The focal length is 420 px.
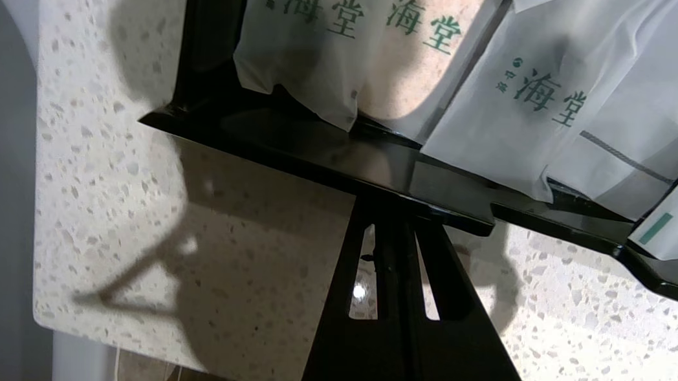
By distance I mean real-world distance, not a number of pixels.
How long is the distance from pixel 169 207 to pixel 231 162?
0.031 m

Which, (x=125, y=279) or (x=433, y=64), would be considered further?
(x=125, y=279)

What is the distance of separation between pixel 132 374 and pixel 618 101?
611mm

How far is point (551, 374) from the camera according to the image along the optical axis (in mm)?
171

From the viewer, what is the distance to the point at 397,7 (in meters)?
0.123

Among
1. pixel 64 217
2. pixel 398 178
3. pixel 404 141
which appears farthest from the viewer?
pixel 64 217

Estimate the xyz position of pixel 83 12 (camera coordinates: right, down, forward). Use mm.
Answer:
(-79, -55, 135)

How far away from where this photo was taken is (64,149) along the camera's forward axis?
154 millimetres

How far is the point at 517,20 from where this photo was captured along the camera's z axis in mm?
112

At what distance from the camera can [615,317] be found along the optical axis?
0.520 ft

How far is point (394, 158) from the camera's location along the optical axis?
0.120 m

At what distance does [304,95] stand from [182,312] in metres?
0.111

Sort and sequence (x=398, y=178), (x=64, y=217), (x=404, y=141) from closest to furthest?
(x=398, y=178)
(x=404, y=141)
(x=64, y=217)

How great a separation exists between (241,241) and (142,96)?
0.061 meters

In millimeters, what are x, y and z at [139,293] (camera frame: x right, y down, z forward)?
(-82, 43, 174)

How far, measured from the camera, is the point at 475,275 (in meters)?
0.156

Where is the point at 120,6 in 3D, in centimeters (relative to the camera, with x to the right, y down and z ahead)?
(-6.7, -5.6, 13.4)

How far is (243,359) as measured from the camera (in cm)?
18.2

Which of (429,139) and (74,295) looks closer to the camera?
(429,139)

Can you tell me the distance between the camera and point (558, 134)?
12.0cm

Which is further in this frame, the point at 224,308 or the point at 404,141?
the point at 224,308

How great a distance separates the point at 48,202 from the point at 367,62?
0.132 metres

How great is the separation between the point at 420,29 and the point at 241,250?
100 millimetres
